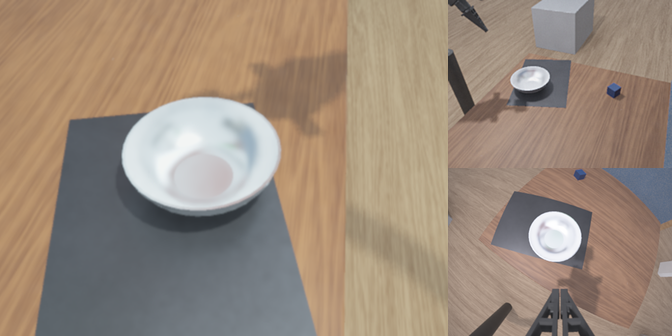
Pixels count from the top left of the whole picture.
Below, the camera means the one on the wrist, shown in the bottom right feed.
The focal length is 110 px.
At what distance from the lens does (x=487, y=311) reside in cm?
81.4

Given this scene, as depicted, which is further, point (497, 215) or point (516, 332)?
point (516, 332)

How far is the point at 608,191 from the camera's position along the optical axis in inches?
19.30

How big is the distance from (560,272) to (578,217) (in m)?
0.227

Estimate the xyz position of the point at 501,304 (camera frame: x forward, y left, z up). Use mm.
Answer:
(856, 549, -493)

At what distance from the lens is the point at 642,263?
1.492ft

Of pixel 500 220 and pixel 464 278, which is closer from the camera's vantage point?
pixel 500 220

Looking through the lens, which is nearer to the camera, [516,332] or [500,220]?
[500,220]

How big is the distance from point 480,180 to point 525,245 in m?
1.494

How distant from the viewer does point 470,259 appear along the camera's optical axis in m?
0.864

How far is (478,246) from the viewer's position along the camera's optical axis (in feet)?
2.958

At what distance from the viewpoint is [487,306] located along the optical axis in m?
0.825

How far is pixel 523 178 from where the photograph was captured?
1.107 meters

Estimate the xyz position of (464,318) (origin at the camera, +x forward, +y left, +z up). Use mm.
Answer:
(730, 1053, -728)

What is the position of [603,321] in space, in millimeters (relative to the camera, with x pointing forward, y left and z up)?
(988, -476, -764)

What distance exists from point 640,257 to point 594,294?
1.039ft

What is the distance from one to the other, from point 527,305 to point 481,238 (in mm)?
774

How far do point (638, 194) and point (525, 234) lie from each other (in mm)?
711

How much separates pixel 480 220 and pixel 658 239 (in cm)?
156.8

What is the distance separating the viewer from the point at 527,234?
382 mm

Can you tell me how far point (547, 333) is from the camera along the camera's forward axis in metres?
0.878
